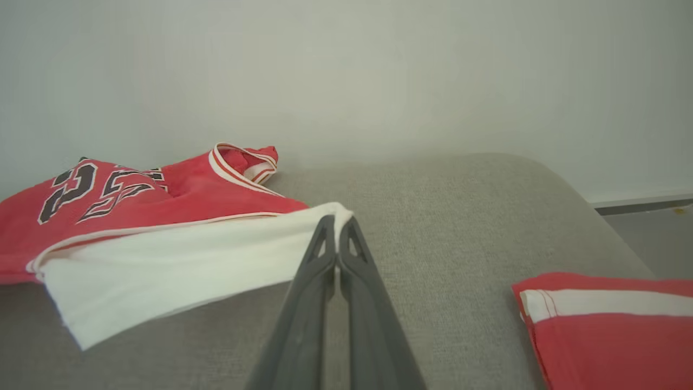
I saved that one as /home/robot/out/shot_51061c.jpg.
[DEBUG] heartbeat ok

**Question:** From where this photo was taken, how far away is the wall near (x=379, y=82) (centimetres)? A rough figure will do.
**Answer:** 40 cm

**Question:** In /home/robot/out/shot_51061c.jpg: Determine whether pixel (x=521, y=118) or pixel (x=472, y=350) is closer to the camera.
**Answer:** pixel (x=472, y=350)

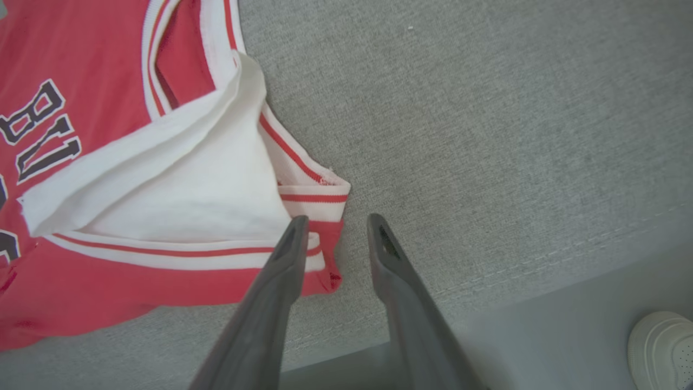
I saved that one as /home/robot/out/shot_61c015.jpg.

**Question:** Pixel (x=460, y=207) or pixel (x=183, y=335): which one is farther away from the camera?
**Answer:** pixel (x=183, y=335)

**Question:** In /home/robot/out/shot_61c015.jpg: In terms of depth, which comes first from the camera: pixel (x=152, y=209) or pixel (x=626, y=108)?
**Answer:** pixel (x=626, y=108)

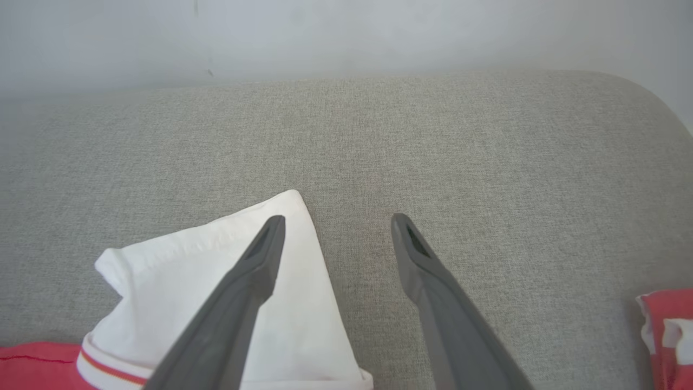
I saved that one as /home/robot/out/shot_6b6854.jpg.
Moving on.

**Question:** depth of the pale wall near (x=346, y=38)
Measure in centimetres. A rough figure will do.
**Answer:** 34 cm

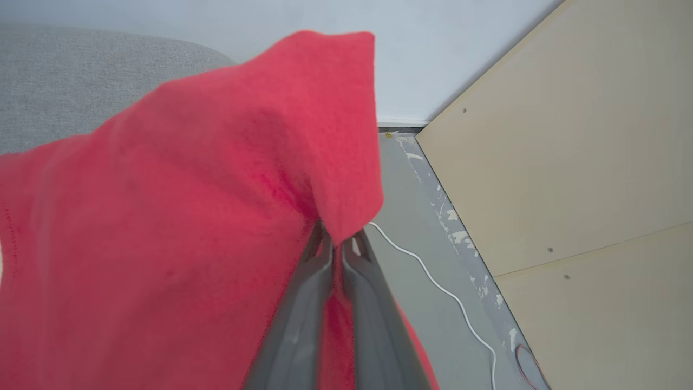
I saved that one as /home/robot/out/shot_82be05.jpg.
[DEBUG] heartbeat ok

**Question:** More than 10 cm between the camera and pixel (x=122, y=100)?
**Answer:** yes

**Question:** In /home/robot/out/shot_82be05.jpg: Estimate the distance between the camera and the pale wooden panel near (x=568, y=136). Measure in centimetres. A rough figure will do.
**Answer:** 58 cm

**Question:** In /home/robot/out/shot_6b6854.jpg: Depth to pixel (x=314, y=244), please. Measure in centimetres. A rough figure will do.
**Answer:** 16 cm

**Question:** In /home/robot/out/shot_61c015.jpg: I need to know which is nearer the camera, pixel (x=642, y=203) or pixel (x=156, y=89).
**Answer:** pixel (x=642, y=203)

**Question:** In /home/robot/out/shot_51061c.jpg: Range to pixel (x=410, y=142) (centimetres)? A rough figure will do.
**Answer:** 48 cm

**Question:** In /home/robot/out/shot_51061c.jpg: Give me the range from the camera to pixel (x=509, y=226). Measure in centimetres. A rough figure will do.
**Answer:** 27 cm

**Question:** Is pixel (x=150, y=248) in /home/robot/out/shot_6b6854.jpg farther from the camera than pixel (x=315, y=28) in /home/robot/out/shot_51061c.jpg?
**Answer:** no

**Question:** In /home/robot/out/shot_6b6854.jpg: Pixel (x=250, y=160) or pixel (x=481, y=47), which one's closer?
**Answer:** pixel (x=250, y=160)

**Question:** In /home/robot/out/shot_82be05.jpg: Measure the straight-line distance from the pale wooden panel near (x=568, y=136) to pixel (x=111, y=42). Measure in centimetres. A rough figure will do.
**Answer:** 80 cm

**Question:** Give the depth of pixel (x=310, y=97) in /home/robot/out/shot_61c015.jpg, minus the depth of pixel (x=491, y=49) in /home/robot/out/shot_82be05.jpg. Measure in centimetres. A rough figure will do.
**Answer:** -54 cm

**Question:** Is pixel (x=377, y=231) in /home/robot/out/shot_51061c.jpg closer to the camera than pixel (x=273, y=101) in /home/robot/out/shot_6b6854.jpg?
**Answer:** no

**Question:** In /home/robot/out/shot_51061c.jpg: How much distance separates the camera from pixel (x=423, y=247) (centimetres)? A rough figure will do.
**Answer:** 25 cm

